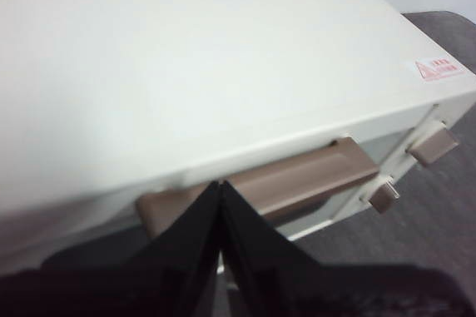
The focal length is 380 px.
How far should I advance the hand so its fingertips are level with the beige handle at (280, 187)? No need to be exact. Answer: 6 centimeters.
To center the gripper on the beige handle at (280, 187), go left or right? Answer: Right.
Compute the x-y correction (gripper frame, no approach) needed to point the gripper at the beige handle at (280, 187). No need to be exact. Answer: 3 centimeters right, then 3 centimeters down.
